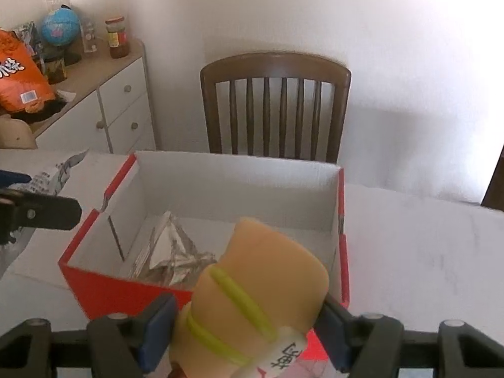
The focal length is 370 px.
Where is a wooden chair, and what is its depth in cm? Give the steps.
Pixel: (276, 106)
Edges: (202, 98), (346, 110)
Apparent span = √((346 - 202)² + (110 - 98)²) = 144 px
Actual span ≈ 44.5 cm
Depth = focal length · actual span / apparent span = 370 · 44.5 / 144 = 114.3 cm
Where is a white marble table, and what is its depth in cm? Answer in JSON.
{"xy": [431, 251], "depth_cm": 47.6}
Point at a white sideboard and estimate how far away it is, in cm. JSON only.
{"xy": [105, 106], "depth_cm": 99.4}
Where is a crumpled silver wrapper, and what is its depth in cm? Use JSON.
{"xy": [170, 256], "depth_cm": 43.2}
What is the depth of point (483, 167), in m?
1.170
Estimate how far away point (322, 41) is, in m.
1.041
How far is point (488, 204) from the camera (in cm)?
180.4
